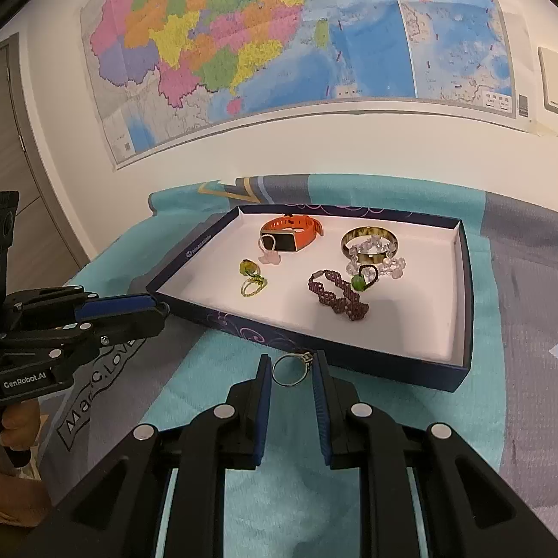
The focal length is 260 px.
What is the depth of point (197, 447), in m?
0.061
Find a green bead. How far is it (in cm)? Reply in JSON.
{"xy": [358, 283], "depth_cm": 22.4}
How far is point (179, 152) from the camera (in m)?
0.457
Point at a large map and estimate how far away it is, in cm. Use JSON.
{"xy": [186, 82], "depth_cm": 33.0}
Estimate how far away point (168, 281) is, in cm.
27.5
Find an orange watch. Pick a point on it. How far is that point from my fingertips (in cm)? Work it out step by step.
Where the fingertips would meet: pixel (292, 369), depth ≈ 12.9 cm
Orange watch: pixel (287, 241), depth ≈ 28.5 cm
Ahead = object depth − fingertip depth = 28.5 − 12.9 = 15.6 cm
Right of the fingertips ≈ -0.4 cm
Down from the fingertips ≈ -9.8 cm
Distance = √(ahead² + right² + down²) = √(15.6² + (-0.4)² + (-9.8)²) = 18.4 cm
